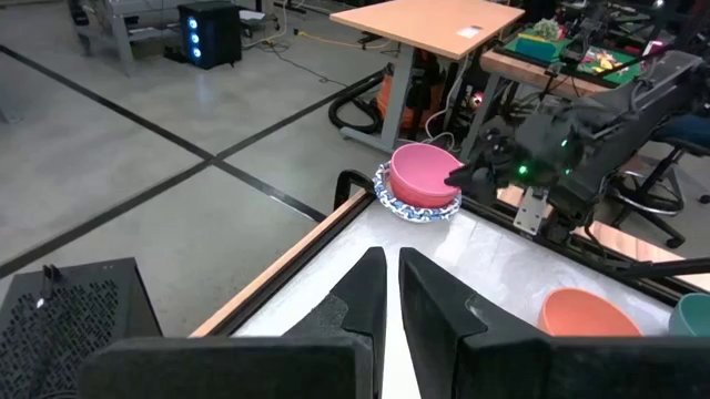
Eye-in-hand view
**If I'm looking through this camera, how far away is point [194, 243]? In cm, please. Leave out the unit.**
176.1

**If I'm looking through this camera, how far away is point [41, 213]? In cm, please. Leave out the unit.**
178.0

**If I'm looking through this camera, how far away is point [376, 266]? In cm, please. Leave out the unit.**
9.0

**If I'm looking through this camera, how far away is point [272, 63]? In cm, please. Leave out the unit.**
382.7

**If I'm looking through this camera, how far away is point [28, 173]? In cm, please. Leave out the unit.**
199.7

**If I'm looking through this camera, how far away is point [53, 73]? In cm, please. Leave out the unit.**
297.4

